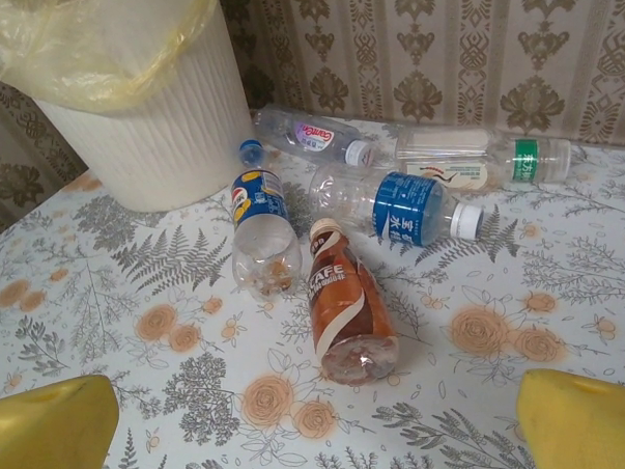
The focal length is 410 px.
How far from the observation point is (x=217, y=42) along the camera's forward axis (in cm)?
44.6

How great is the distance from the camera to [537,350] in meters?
0.29

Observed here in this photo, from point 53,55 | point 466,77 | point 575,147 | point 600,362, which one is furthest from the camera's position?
point 466,77

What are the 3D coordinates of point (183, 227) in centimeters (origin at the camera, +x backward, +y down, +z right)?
(-48.8, -0.8, -15.5)

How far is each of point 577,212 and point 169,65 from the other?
0.42 meters

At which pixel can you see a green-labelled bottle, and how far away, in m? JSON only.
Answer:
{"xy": [490, 160], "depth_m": 0.390}

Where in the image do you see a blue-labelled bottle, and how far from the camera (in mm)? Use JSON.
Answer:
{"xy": [402, 207], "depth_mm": 351}

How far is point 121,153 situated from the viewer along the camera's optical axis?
1.468 feet

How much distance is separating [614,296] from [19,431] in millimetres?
374

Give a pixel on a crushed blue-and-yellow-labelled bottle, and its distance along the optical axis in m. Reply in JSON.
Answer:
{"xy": [259, 232], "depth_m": 0.358}

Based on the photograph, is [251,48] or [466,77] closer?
[466,77]

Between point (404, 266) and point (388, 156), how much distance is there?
179 millimetres

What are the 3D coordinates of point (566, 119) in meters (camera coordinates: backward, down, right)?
(-0.468, -0.133, 0.296)

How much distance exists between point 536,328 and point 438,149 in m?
0.18

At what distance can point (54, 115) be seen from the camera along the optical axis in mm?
427

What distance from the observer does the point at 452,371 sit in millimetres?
296

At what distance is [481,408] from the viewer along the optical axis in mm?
274

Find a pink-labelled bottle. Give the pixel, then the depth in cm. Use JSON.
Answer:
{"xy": [309, 132], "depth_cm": 48.5}

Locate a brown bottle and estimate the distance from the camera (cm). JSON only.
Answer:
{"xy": [345, 315], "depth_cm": 27.5}

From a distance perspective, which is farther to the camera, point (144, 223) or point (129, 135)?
point (144, 223)

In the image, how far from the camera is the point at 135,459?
0.979ft

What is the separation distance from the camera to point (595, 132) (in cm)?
46.0

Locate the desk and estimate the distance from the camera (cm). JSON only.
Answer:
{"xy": [475, 405], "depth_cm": 27.6}
